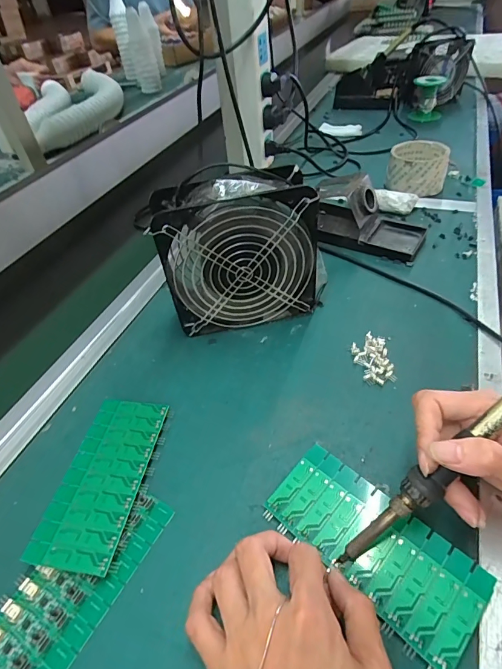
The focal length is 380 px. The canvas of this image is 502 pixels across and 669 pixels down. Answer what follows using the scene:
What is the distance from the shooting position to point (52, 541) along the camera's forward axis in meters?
0.271

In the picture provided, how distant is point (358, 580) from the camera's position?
0.244 m

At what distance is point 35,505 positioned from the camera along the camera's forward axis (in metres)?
0.310

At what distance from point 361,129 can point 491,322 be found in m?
0.593

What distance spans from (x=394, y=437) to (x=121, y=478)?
0.743ft

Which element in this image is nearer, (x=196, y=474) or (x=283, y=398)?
(x=196, y=474)

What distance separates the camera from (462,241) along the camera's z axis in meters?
0.500

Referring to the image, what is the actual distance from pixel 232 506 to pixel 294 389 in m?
0.123

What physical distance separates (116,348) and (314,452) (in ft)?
0.813

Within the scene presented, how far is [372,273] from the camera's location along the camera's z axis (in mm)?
472

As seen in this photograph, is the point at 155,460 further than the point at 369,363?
No

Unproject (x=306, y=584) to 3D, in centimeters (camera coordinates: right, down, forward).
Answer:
(3.1, 13.7, 20.9)

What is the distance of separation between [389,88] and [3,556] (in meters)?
1.131

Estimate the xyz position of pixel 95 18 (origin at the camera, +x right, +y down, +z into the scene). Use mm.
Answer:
(-686, -1397, 1687)

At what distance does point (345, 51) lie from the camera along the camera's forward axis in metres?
1.214

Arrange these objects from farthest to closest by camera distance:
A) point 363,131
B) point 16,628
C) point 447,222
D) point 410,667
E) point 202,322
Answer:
point 363,131, point 447,222, point 202,322, point 16,628, point 410,667

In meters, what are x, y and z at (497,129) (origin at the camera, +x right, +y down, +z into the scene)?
(0.993, -0.825, 1.538)

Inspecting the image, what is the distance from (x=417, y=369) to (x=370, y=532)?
0.562 feet

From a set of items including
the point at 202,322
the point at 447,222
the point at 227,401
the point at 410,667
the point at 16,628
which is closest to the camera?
the point at 410,667

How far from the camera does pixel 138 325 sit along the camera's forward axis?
1.467 feet

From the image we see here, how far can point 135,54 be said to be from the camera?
4.049 ft

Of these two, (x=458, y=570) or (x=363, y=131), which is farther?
(x=363, y=131)

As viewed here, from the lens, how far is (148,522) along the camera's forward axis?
28.8cm
